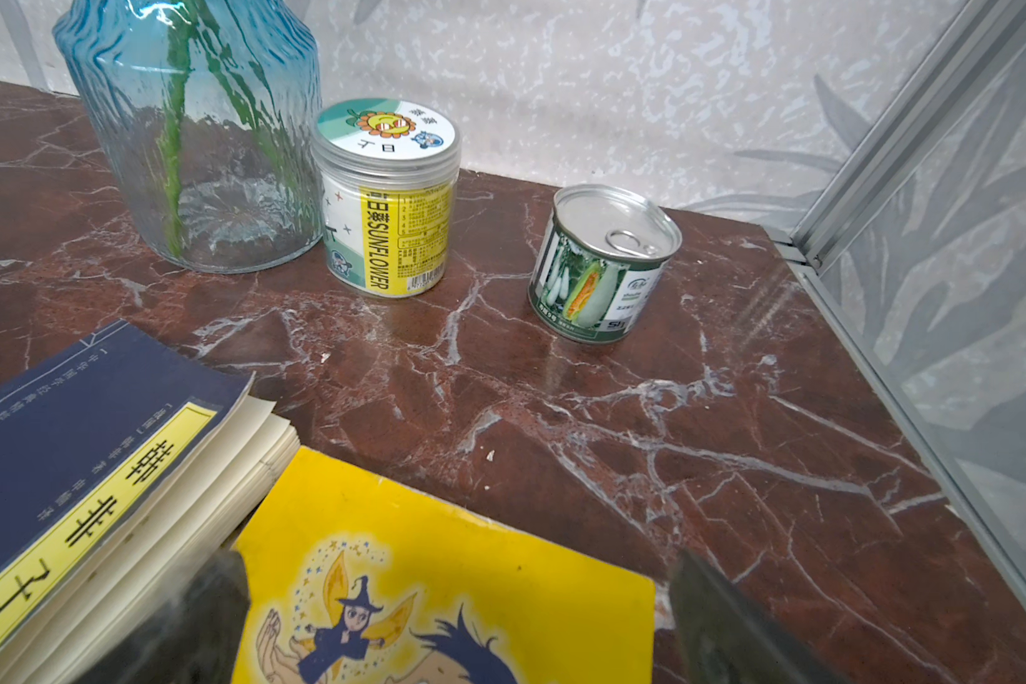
Is the breadth of the small tin at (x=602, y=264) smaller than 11 cm?
[1] Yes
[2] No
[1]
The sunflower jar at (x=389, y=198) is how far from the yellow book at (x=519, y=555)?
[1] 32 cm
[2] 17 cm
[3] 9 cm
[2]
What's the depth of the dark blue book at (x=32, y=471) in this frame?
[1] 32 cm
[2] 16 cm
[3] 8 cm
[2]
